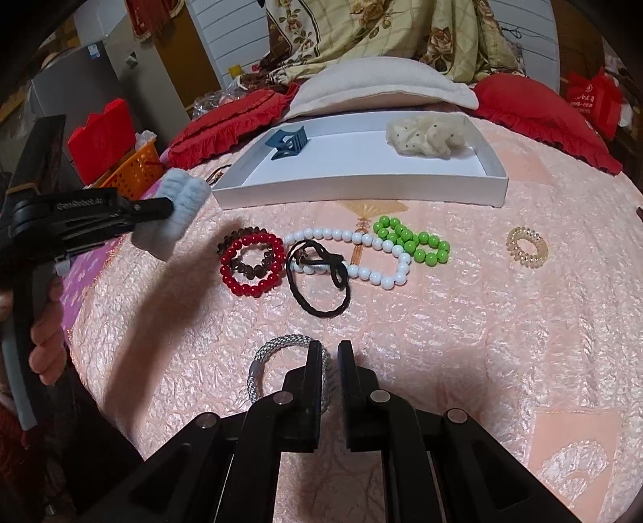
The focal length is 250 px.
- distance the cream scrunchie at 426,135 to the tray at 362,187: 123 mm
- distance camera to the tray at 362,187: 224 mm
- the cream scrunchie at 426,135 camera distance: 239 mm
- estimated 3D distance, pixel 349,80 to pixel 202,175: 353 mm
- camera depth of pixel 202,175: 418 mm
